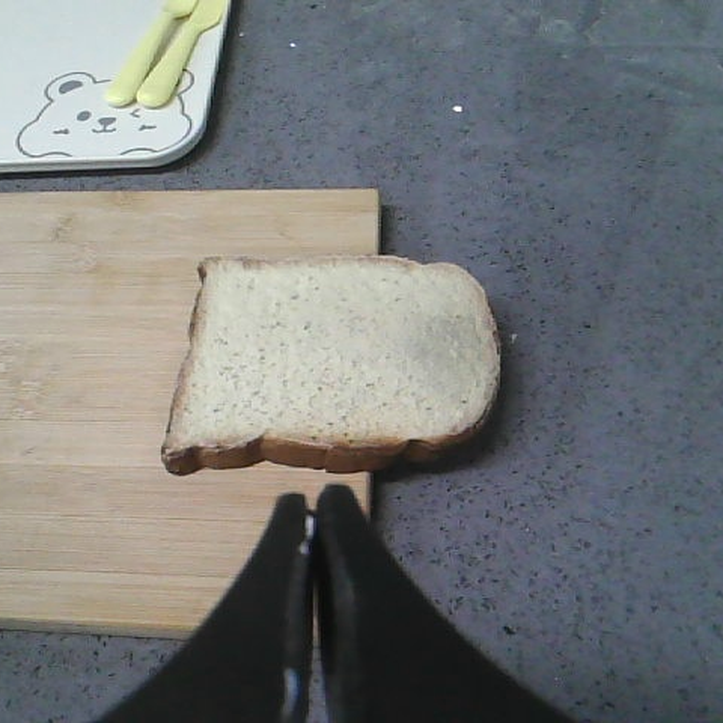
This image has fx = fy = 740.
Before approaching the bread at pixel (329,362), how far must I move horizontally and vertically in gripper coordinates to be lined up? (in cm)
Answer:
0.4 cm right, 4.9 cm down.
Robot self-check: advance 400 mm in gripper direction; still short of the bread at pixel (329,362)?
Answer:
No.
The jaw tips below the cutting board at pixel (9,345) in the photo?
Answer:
Yes.
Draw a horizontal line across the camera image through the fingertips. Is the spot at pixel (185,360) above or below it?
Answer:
Above.
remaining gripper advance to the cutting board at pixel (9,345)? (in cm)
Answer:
24.0 cm.
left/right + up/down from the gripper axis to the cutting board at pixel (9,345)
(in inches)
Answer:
5.9 in left, 2.2 in down.
